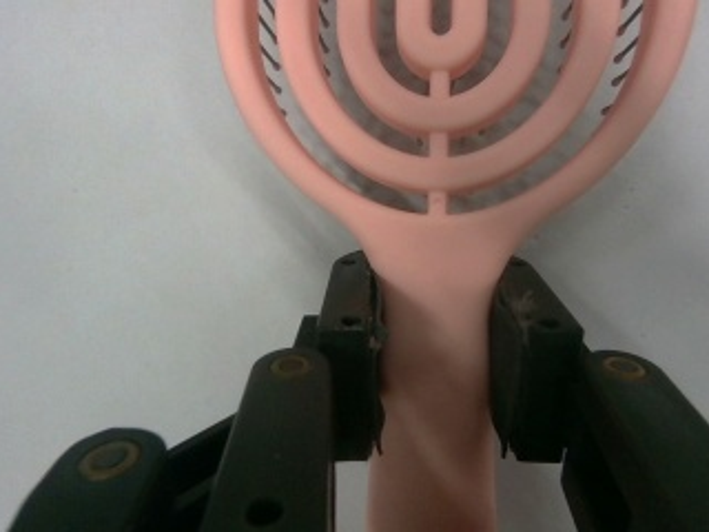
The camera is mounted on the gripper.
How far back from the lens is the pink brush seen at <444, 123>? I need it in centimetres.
Around 6.7 centimetres
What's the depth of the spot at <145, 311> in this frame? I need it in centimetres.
Around 11.2 centimetres
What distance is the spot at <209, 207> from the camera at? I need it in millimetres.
Around 110 millimetres
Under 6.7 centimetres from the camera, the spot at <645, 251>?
No
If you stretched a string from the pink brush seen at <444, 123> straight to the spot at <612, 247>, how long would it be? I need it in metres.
Around 0.059 metres
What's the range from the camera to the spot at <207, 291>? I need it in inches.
Around 4.4 inches
